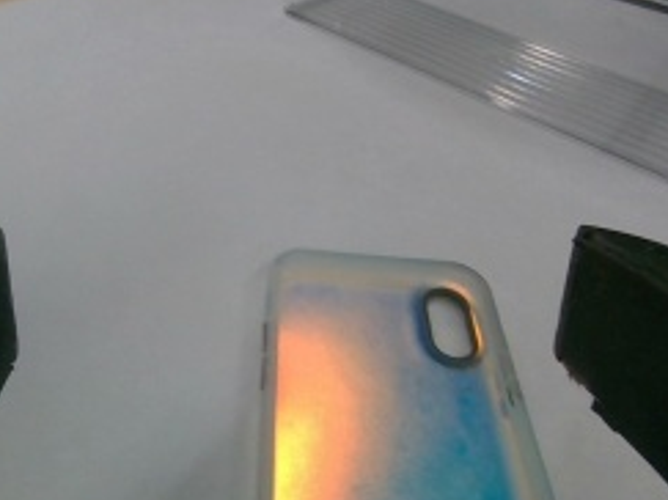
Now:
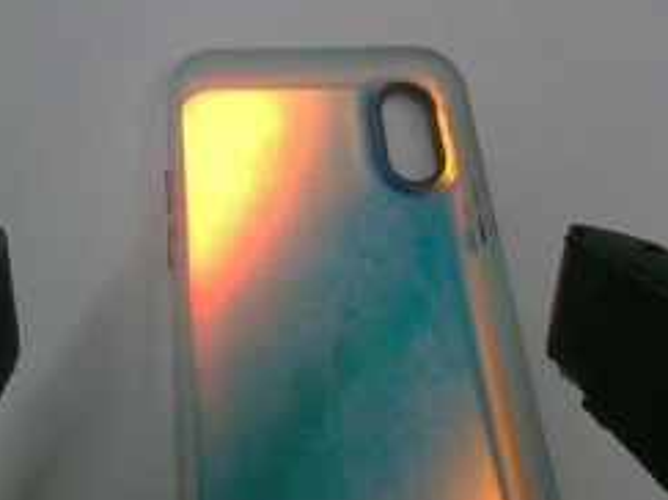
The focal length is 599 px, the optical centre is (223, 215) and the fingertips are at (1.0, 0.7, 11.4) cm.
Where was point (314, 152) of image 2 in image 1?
[376, 328]
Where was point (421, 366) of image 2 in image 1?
[463, 497]
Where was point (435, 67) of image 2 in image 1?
[468, 277]
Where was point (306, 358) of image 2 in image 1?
[365, 475]
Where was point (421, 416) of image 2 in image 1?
out of view
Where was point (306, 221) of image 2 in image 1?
[367, 375]
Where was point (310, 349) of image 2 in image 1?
[368, 468]
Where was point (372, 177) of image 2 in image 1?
[420, 350]
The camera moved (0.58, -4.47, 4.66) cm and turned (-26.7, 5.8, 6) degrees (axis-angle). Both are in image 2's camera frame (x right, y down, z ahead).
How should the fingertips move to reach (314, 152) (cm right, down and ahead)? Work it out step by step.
In image 1: (376, 328)
Lens distortion: small
With the camera's turn undone = (376, 328) rotated by (26.7, -5.8, -6) degrees = (311, 30)
Disparity in y = 30 - 152 = -122 px
Pixels from centre = 30 - 215 = -185 px
Depth = (focal length * move down - pixels from centre * move ahead) / disparity = (599 * (-4.47) - (-185) * 4.66) / (-122) = (-2677.53 - (-862.1)) / (-122) = -1815.43 / (-122) = 14.9 cm
Right of the camera = (x - centre x) * depth / focal length = (314 - 223) * 14.9 / 599 = 2.3 cm
Down from the camera = (y - centre y) * depth / focal length = (152 - 215) * 14.9 / 599 = -1.6 cm
From the fingertips = (right, down, depth) - fingertips = (2.3, -1.6, 14.9) - (1.0, 0.7, 11.4) = (1.3, -2.3, 3.5) cm
Between the fingers? no
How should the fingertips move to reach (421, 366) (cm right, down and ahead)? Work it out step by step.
In image 1: (463, 497)
Lens distortion: small
With the camera's turn undone = (463, 497) rotated by (26.7, -5.8, -6) degrees = (388, 176)
Disparity in y = 176 - 366 = -190 px
Pixels from centre = 176 - 215 = -39 px
Depth = (focal length * move down - pixels from centre * move ahead) / disparity = (599 * (-4.47) - (-39) * 4.66) / (-190) = (-2677.53 - (-181.74)) / (-190) = -2495.79 / (-190) = 13.1 cm
Right of the camera = (x - centre x) * depth / focal length = (421 - 223) * 13.1 / 599 = 4.3 cm
Down from the camera = (y - centre y) * depth / focal length = (366 - 215) * 13.1 / 599 = 3.3 cm
From the fingertips = (right, down, depth) - fingertips = (4.3, 3.3, 13.1) - (1.0, 0.7, 11.4) = (3.3, 2.6, 1.7) cm
Between the fingers? no
